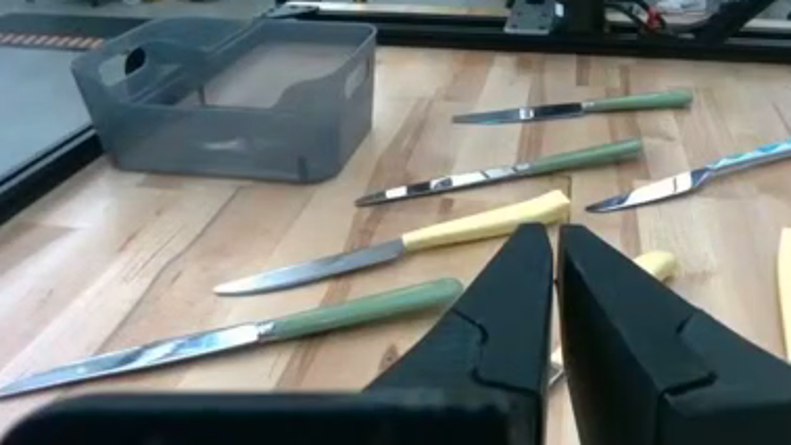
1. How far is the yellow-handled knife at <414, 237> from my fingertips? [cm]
30.6 cm.
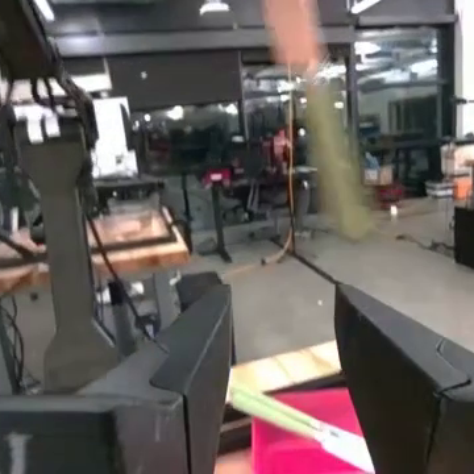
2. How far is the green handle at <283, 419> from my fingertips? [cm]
40.0 cm.
